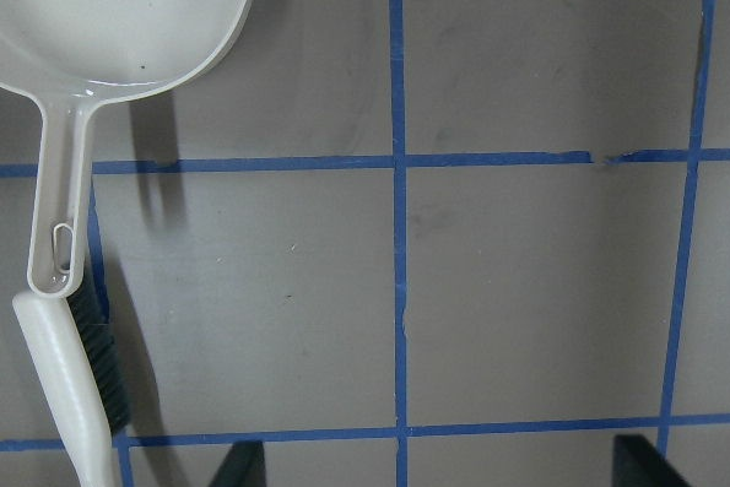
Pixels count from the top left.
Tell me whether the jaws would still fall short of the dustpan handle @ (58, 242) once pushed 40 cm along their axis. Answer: no
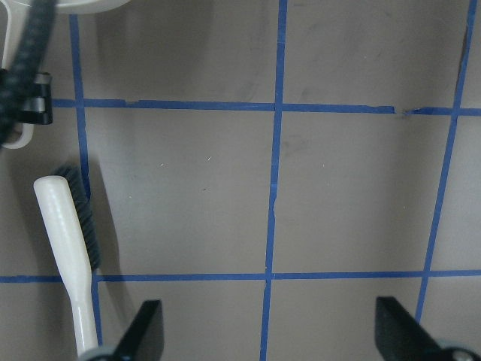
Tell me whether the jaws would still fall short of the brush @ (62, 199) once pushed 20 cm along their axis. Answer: yes
